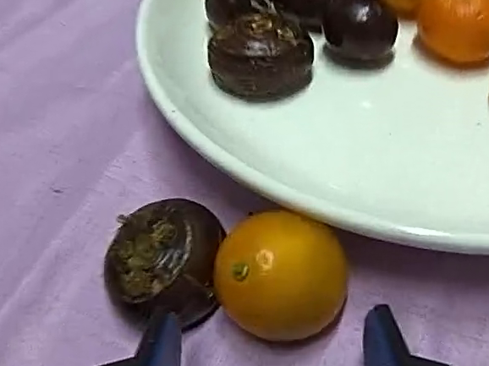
I need to know whether the orange at column 282, row 264 is too wide for fingers that open to 6 centimeters. Is it?
A) Yes
B) No
B
Must the plate at column 404, row 153 go left or right to be in the horizontal centre of the picture?
A) left
B) right
A
From the viewpoint of the camera, is the orange at column 282, row 264 to the right or left of the plate at column 404, row 153?
A) right
B) left
B
To drag the orange at column 282, row 264 across to the plate at column 404, row 153, does it go up or down in the image?
A) down
B) up
B
